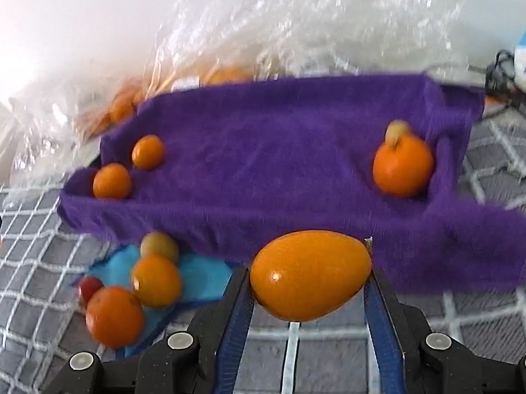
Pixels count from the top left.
**Question:** Which direction, left or right as seen by the camera, moves the oval yellow fruit at 304,274 horizontally farther from the oval orange fruit at 112,183?
**Answer:** Right.

**Question:** Looking at the front of a transparency of this image, is the oval orange fruit at 112,183 on the left or right of the oval yellow fruit at 304,274?
**Answer:** Left.

**Question:** Suppose one were moved onto the camera's line of sight to the other, both keeping their distances. Which of the oval yellow fruit at 304,274 or the oval orange fruit at 112,183 would be blocked?
**Answer:** The oval orange fruit.

**Question:** In 'the oval orange fruit at 112,183 is ___ the camera than the oval yellow fruit at 304,274', which phrase, farther from or closer to, would make the sentence wrong?
**Answer:** Closer to.

